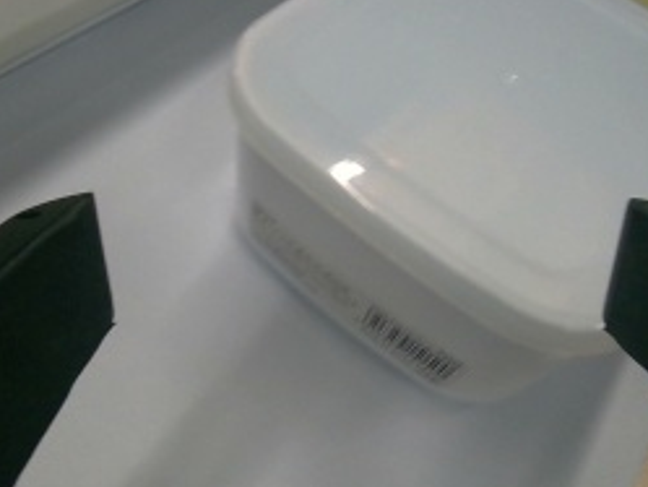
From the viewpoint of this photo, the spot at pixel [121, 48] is 21.4 cm away.
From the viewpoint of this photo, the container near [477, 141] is 13.1 cm away.
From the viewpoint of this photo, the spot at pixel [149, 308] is 16.3 cm away.
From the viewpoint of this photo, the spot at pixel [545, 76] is 14.8 cm away.
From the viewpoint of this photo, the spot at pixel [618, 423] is 17.1 cm away.
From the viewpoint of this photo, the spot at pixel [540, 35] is 15.8 cm away.
